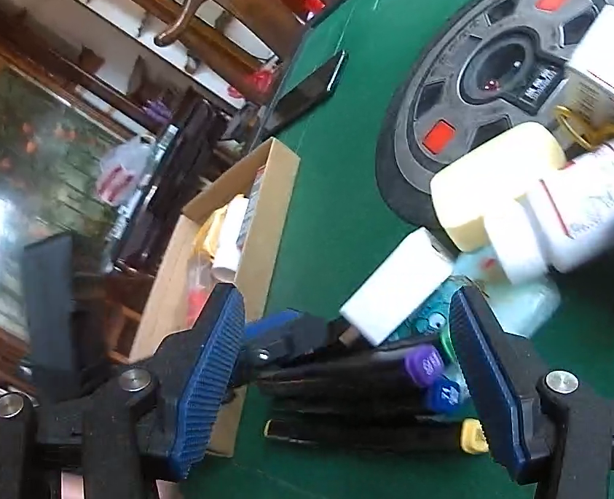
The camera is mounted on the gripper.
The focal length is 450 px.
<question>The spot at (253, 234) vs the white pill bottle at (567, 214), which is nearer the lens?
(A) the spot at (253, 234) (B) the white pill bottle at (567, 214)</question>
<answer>(B)</answer>
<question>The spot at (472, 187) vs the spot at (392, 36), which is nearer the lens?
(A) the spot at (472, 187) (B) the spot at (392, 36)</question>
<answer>(A)</answer>
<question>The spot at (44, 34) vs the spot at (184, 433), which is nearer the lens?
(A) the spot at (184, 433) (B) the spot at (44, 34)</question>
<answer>(A)</answer>
